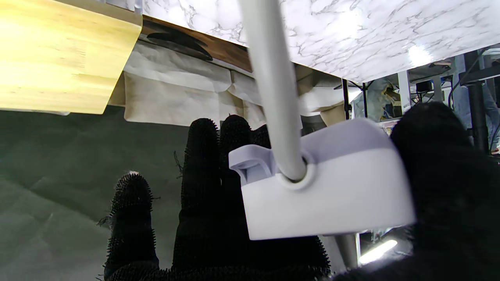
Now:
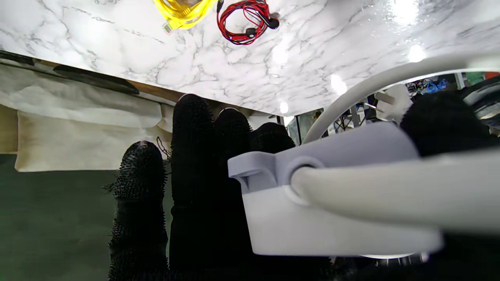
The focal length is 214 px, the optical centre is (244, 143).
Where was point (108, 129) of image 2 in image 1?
[188, 91]
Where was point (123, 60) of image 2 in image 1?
[215, 15]
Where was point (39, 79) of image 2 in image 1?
[138, 45]
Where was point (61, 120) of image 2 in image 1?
[154, 81]
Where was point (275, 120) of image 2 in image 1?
[340, 91]
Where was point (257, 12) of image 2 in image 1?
out of view
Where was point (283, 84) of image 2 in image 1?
[365, 38]
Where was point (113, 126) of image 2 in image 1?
[192, 88]
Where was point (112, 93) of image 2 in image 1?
[191, 58]
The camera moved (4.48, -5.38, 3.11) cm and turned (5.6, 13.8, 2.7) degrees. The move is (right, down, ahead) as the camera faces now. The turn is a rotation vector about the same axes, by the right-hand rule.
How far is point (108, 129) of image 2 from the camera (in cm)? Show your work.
In image 1: (188, 91)
Lens distortion: small
Without the rotation = (188, 91) rotated by (-5.6, -13.8, -2.7) degrees = (128, 113)
Parallax in x = 128 − 108 = 20 px
Pixels from centre = 128 − 244 = -116 px
Depth = (focal length × move right − pixels from centre × move ahead) / parallax = (214 × 4.48 − (-116) × 3.11) / 20 = (958.72 − (-360.76)) / 20 = 1319.48 / 20 = 66.0 cm
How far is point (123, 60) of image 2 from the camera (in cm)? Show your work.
In image 1: (215, 15)
Lens distortion: small
Without the rotation = (215, 15) rotated by (-5.6, -13.8, -2.7) degrees = (157, 37)
Parallax in x = 157 − 123 = 34 px
Pixels from centre = 157 − 244 = -87 px
Depth = (focal length × move right − pixels from centre × move ahead) / parallax = (214 × 4.48 − (-87) × 3.11) / 34 = (958.72 − (-270.57)) / 34 = 1229.29 / 34 = 36.2 cm
